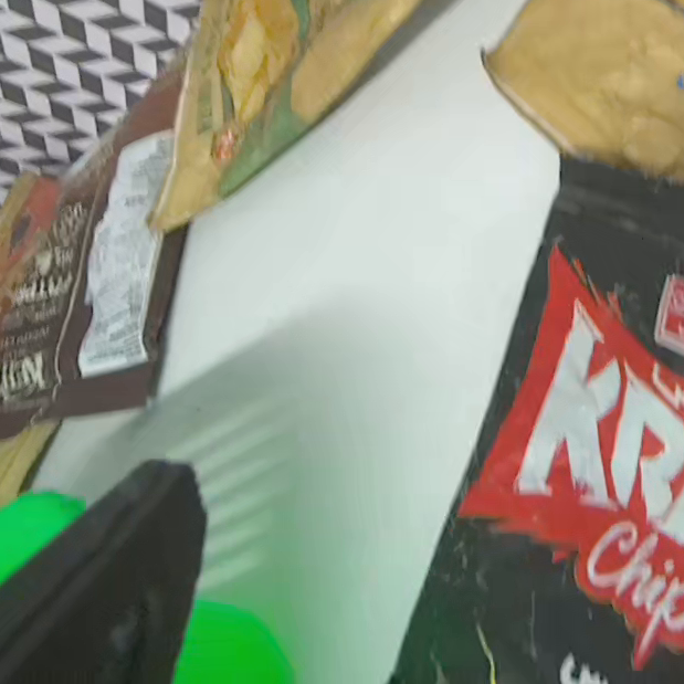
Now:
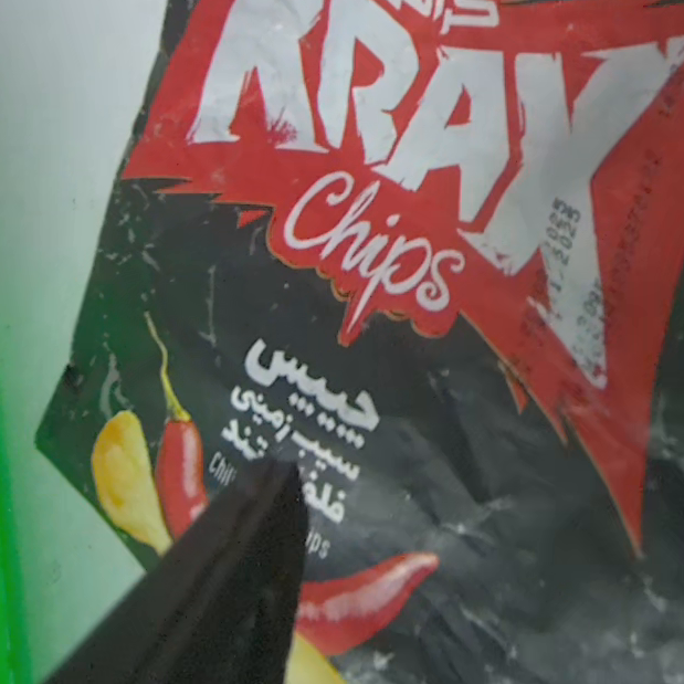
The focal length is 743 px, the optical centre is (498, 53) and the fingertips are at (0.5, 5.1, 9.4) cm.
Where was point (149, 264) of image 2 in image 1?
[480, 586]
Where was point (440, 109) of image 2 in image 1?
out of view
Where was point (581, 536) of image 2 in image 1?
out of view
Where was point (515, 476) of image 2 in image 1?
out of view
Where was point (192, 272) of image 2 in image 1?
[517, 596]
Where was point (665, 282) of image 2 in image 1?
out of view
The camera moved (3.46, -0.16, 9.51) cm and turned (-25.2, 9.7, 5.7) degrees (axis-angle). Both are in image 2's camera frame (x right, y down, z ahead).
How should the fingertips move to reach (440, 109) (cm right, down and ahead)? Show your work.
Match in image 1: out of view, so can't triangulate
Depth by eye: about 13.4 cm
Right of the camera = (x - centre x) * depth / focal length = (440 - 498) * 13.4 / 743 = -1.0 cm
Down from the camera = (y - centre y) * depth / focal length = (109 - 53) * 13.4 / 743 = 1.0 cm
Offset = (right, down, depth) - fingertips = (-1.0, 1.0, 13.4) - (0.5, 5.1, 9.4) = (-1.5, -4.1, 4.0) cm
Would the fingertips close on that exact spot? no
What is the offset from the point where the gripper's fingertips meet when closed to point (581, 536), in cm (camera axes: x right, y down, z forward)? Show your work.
Match in image 1: out of view, so can't triangulate
Depth by eye: about 11.4 cm
Right of the camera: about 1.2 cm
Down from the camera: about 6.9 cm
Offset = (right, down, depth) - fingertips = (1.2, 6.9, 11.4) - (0.5, 5.1, 9.4) = (0.7, 1.8, 2.0) cm
Would the fingertips close on that exact spot? no
